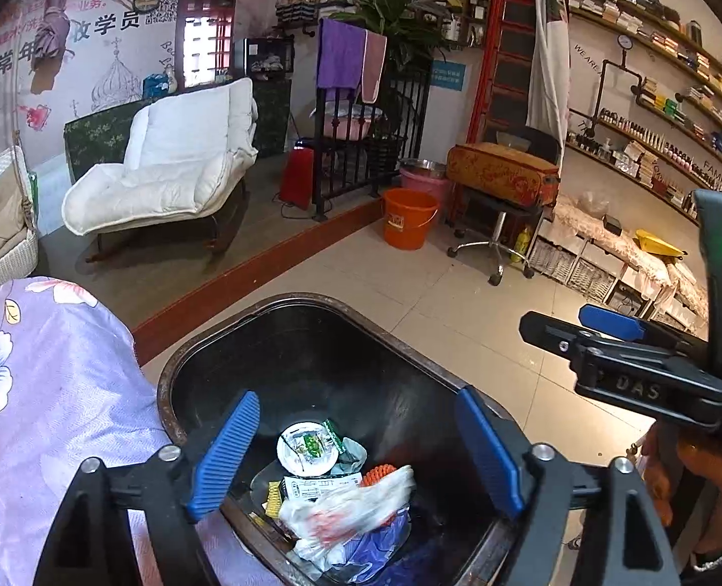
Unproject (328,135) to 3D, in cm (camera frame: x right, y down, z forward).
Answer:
(-14.4, -71.5, 126.4)

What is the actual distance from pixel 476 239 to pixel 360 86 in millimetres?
1071

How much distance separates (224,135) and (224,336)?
4.968 ft

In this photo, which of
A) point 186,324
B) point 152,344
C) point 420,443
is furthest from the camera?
point 186,324

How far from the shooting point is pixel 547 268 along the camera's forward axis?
1538mm

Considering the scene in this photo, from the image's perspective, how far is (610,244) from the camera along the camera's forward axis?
3.956 ft

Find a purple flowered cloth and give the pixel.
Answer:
(44, 403)

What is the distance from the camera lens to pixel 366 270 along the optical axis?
1422 mm

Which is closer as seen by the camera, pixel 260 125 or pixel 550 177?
pixel 550 177

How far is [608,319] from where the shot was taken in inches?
6.80

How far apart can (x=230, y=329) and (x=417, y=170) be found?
1.706 metres

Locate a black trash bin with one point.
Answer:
(457, 388)

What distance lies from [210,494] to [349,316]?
0.240m

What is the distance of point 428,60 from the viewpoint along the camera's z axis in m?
1.560

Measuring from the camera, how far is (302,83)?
7.248ft

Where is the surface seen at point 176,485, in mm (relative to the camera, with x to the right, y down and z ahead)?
(-49, 50, 59)

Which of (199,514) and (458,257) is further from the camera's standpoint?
(458,257)

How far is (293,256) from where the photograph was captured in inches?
54.18

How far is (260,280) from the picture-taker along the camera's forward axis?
1.254 meters

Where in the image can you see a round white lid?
[308,446]
